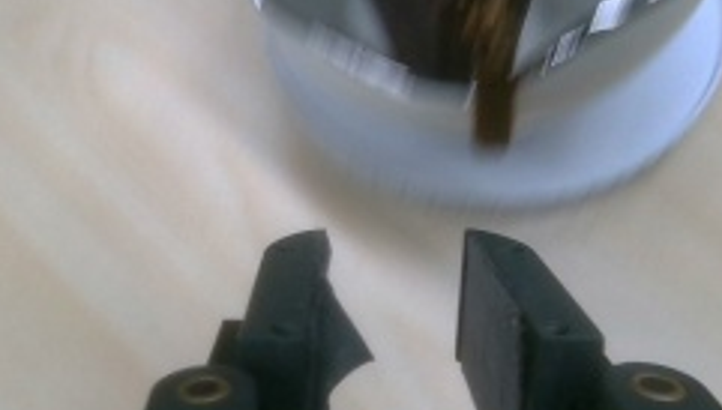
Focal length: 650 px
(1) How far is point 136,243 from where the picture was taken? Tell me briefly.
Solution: Point 136,243 sits about 217 mm away.
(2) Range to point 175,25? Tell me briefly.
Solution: Roughly 247 mm from the viewpoint.
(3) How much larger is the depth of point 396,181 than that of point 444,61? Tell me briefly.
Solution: Close to 64 mm.
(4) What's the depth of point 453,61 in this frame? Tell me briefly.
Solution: Close to 152 mm.
